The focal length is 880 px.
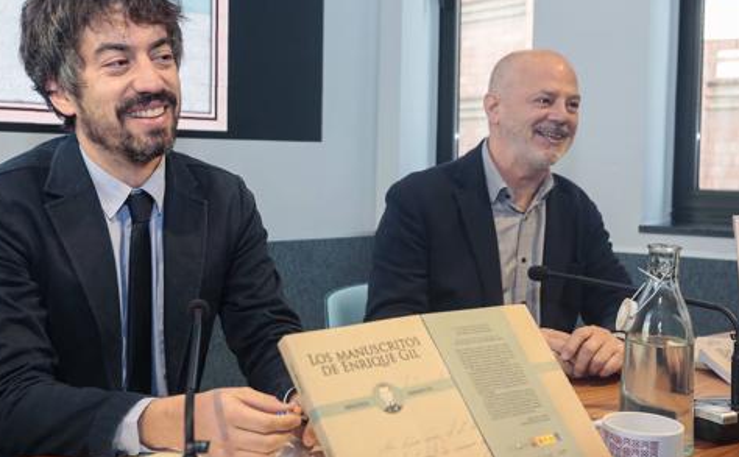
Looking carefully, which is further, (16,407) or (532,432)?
(16,407)

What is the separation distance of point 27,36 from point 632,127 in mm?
1642

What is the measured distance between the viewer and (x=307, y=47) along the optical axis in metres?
2.99

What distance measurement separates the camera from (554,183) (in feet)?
6.97

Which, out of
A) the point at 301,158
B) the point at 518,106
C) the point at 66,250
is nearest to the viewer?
the point at 66,250

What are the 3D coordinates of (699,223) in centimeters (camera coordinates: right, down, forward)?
(96, -1, 255)

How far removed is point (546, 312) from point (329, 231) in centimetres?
122

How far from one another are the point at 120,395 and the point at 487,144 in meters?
1.25

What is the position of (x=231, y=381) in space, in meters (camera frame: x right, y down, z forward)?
(-0.44, 0.49, 2.83)

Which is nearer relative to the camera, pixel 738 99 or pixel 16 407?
pixel 16 407

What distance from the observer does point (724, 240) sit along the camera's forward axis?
7.57 feet

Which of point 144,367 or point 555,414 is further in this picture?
point 144,367

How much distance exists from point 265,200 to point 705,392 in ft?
5.88

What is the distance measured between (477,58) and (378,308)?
1.63 m

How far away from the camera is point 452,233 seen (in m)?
1.98

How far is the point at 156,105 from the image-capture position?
148 centimetres

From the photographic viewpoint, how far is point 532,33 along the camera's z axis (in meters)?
2.75

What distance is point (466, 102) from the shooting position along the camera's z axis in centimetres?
329

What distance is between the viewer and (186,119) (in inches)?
106

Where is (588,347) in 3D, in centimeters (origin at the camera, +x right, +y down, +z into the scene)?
(36, 19, 142)

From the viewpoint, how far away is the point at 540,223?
2055 mm

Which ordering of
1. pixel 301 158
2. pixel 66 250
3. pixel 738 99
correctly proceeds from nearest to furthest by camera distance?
pixel 66 250
pixel 738 99
pixel 301 158

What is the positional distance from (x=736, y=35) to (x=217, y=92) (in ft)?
5.09
